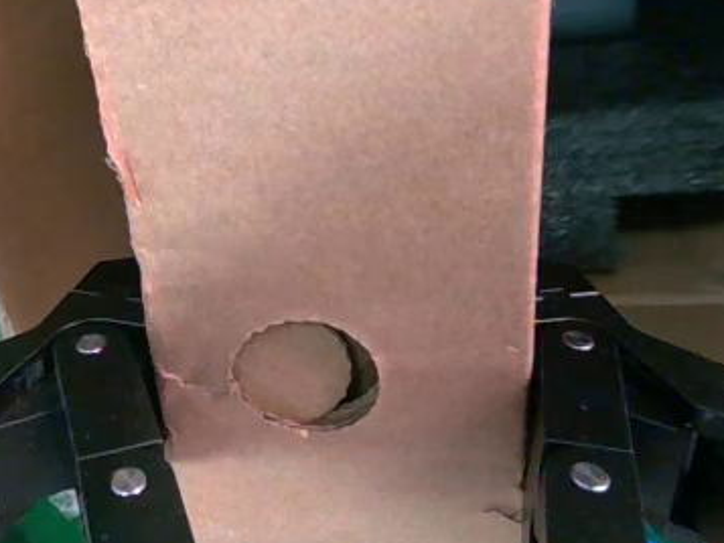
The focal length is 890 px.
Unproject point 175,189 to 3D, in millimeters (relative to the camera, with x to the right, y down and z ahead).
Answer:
(-24, -11, 111)

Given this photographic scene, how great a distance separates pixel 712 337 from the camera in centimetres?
39.0

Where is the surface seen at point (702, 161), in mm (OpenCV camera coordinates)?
(141, -47, 383)

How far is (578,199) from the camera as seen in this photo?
0.40 m

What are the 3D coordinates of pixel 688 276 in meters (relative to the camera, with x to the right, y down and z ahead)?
(0.147, 0.001, 0.420)

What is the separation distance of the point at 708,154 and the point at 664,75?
0.143 feet

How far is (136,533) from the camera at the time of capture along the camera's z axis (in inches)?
3.55

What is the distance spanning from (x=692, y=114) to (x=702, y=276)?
3.24 inches

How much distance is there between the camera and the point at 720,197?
1.516 ft

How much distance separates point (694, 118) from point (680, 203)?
9.4 centimetres

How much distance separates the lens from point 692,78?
39.6cm

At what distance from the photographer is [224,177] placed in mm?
111

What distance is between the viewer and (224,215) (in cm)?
11.3

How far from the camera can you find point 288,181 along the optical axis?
0.364 feet

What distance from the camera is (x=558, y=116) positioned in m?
0.38
